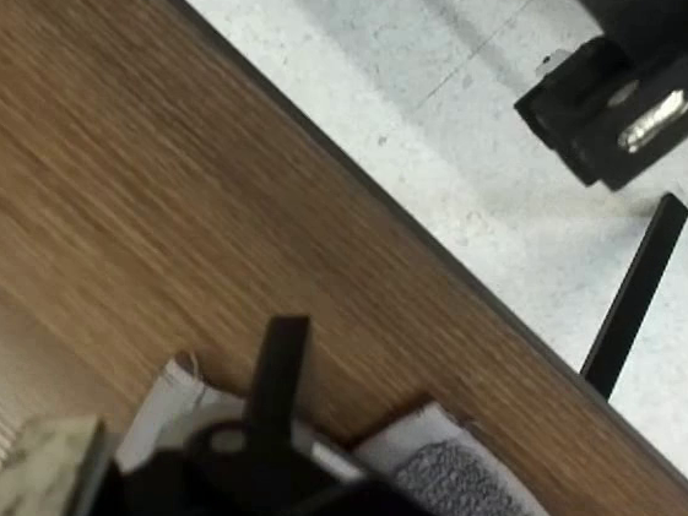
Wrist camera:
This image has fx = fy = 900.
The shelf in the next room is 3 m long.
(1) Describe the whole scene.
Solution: A brown wood-grain surface runs diagonally across the view, with a pale speckled floor beyond its edge. White and grey cloth lies on the surface at the bottom, partly hidden by dark gripper parts. Black objects, including a slim bar, are visible over the floor on the right.
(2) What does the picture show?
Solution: It shows a close view of a brown wood-grain surface with some cloth on it, next to a pale floor and some black objects.
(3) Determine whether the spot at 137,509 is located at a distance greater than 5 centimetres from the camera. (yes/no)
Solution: Yes.
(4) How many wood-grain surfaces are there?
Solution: Just one.
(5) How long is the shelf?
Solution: The shelf is 3 m long.
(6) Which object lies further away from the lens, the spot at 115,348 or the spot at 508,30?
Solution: The spot at 508,30.
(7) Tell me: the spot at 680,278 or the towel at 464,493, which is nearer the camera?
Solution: The towel at 464,493.
